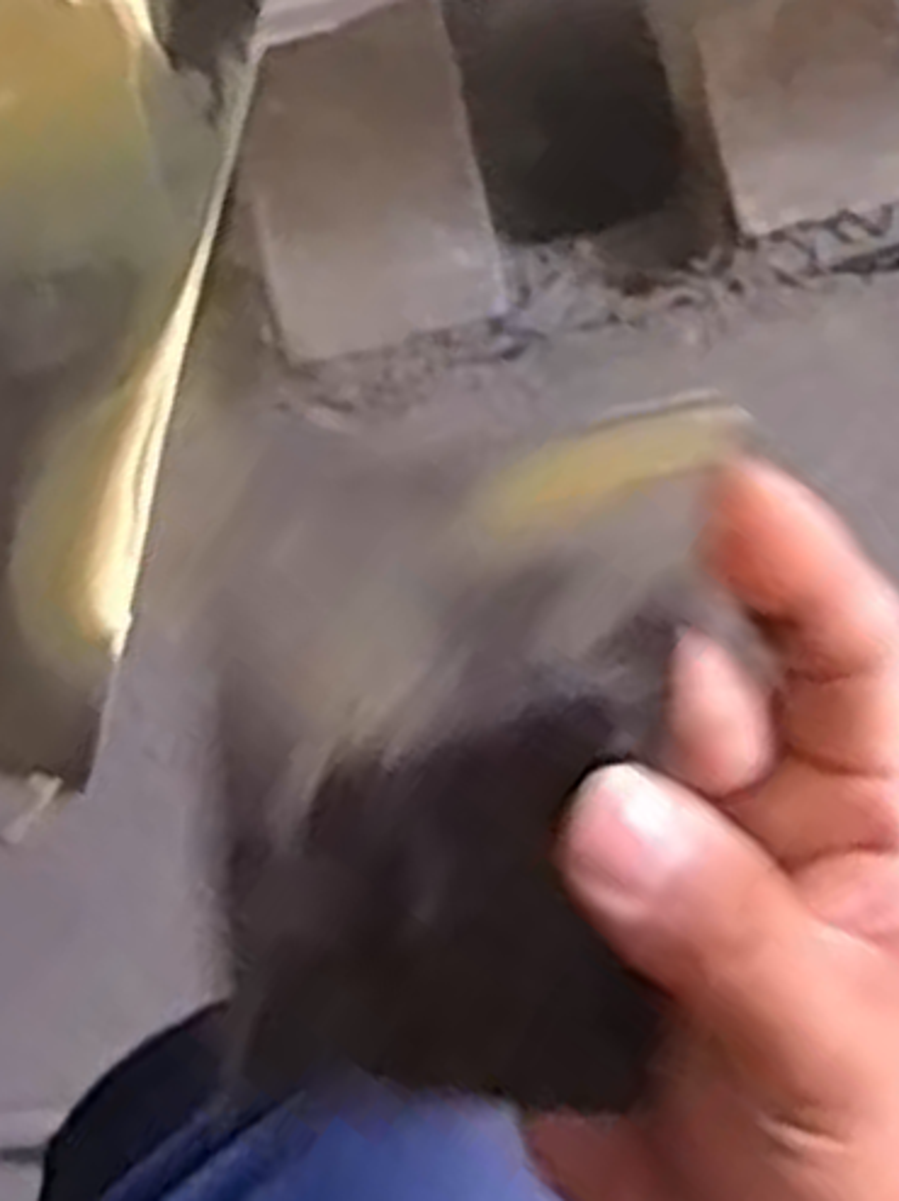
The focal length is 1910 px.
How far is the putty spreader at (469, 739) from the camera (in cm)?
29.5
